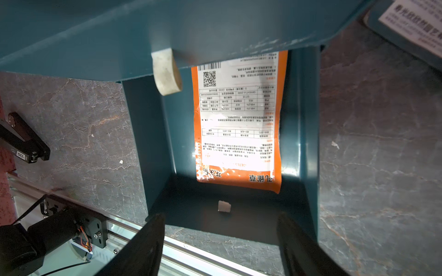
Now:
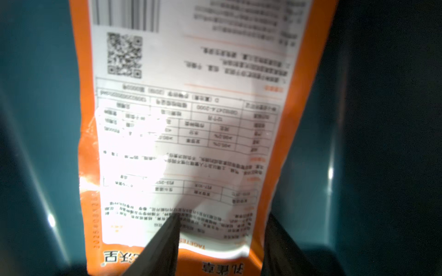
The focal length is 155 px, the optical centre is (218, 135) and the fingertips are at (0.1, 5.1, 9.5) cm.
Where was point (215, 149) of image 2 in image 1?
[248, 111]
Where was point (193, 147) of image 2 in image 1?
[238, 112]
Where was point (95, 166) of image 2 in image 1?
[199, 126]
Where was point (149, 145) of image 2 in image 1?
[219, 113]
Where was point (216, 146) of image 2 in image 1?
[248, 109]
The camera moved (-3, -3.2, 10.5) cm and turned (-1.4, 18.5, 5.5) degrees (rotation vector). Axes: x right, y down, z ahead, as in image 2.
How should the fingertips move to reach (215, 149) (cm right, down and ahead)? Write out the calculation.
Match in image 1: (248, 111)
Lens distortion: small, but non-square pixels can throw off triangulation
Depth by eye ≈ 7.8 cm
Right of the camera = (x − centre x) × depth / focal length = (215 − 218) × 7.8 / 155 = -0.2 cm
Down from the camera = (y − centre y) × depth / focal length = (149 − 135) × 7.8 / 155 = 0.7 cm
Offset = (right, down, depth) − fingertips = (-0.2, 0.7, 7.8) − (0.1, 5.1, 9.5) = (-0.3, -4.4, -1.7) cm
Between the fingers? no
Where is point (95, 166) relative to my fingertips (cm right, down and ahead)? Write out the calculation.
Match in image 1: (199, 126)
Lens distortion: small, but non-square pixels can throw off triangulation
Depth by eye ≈ 8.2 cm
Right of the camera = (x − centre x) × depth / focal length = (95 − 218) × 8.2 / 155 = -6.5 cm
Down from the camera = (y − centre y) × depth / focal length = (166 − 135) × 8.2 / 155 = 1.6 cm
Offset = (right, down, depth) − fingertips = (-6.5, 1.6, 8.2) − (0.1, 5.1, 9.5) = (-6.6, -3.5, -1.3) cm
Between the fingers? no
